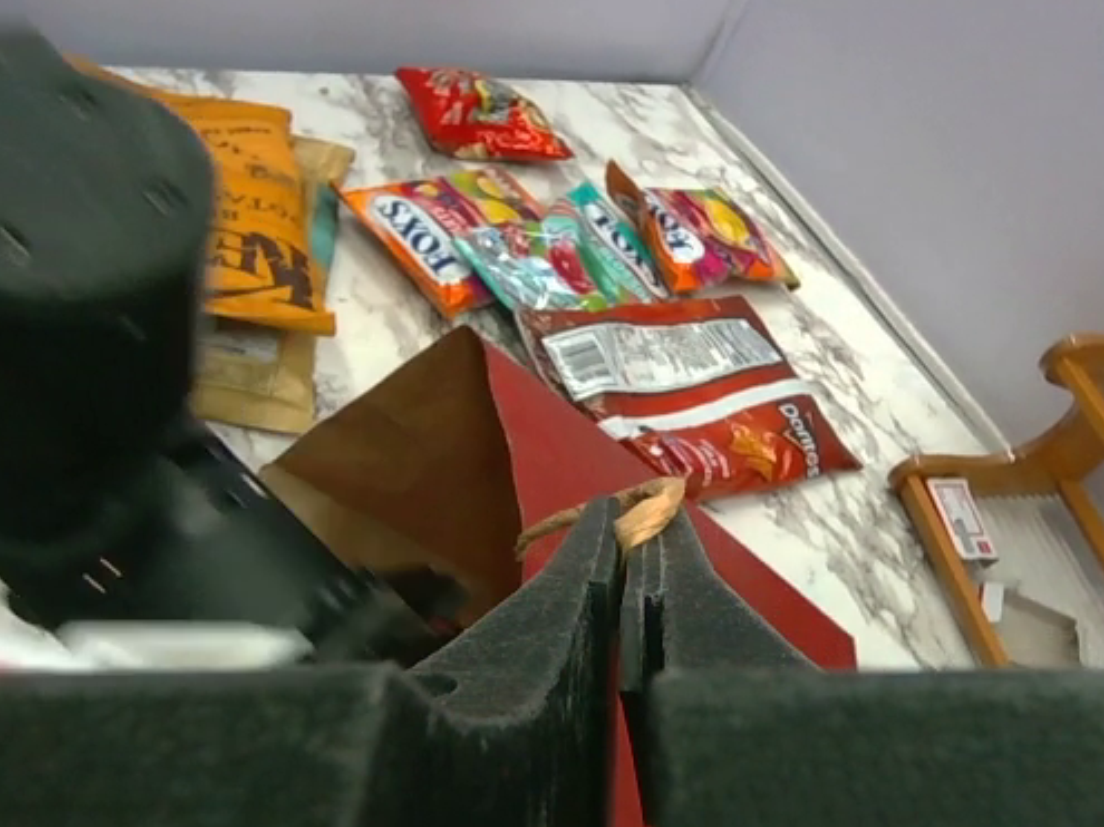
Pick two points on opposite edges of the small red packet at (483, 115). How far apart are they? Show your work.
Physical size ≈ 6.8 cm
Edges: (481, 160), (485, 77)
Apparent size = sqrt((485 - 481)^2 + (160 - 77)^2) = 83 px
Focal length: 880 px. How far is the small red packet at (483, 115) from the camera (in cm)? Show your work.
Depth = focal length * physical size / apparent size = 880 * 6.8 / 83 = 72.1 cm
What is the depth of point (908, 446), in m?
0.709
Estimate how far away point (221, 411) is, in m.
0.494
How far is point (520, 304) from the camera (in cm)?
60.9
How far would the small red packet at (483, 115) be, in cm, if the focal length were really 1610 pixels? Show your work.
Depth = focal length * physical size / apparent size = 1610 * 6.8 / 83 = 131.9 cm
